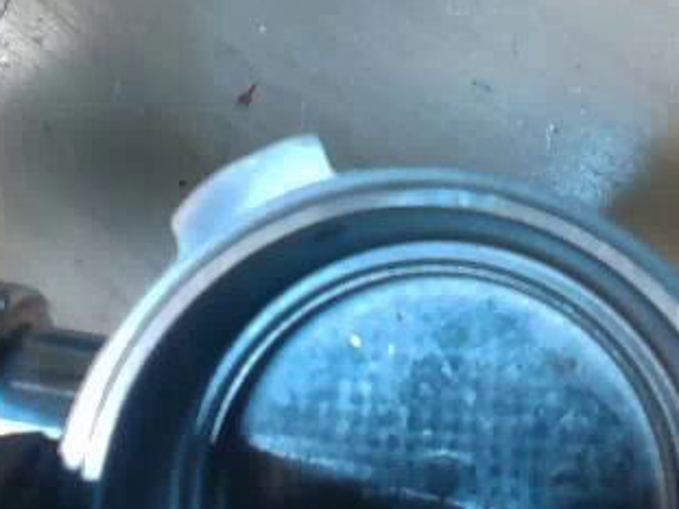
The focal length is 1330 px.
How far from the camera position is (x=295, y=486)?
11.8cm

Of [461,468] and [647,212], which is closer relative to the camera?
[461,468]

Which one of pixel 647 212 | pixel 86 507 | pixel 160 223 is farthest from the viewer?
pixel 160 223

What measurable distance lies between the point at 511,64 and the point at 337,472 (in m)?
0.16

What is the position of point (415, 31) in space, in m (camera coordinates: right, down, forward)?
(0.016, -0.045, 0.269)

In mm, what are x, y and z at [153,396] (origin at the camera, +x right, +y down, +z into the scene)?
(-15, 12, 110)

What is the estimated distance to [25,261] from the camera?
0.30 meters

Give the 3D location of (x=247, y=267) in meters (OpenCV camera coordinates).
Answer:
(-0.008, 0.001, 0.110)

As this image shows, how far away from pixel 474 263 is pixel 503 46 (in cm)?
15.4

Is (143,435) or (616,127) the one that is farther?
(616,127)

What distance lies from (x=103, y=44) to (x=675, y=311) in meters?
0.21

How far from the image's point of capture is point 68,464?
0.11m

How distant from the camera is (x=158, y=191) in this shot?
11.44 inches

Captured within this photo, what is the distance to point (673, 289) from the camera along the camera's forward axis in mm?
107

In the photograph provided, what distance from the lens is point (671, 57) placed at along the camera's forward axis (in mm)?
253

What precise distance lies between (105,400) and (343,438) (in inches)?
0.86

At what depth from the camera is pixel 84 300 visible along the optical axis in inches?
11.74

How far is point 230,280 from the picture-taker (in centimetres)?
11.1

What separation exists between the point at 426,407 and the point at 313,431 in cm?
1.0

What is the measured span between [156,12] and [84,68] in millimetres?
21

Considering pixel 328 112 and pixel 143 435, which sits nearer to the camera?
pixel 143 435

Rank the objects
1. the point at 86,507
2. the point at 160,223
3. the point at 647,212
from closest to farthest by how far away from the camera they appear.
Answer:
the point at 86,507
the point at 647,212
the point at 160,223

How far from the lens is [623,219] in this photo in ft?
0.85
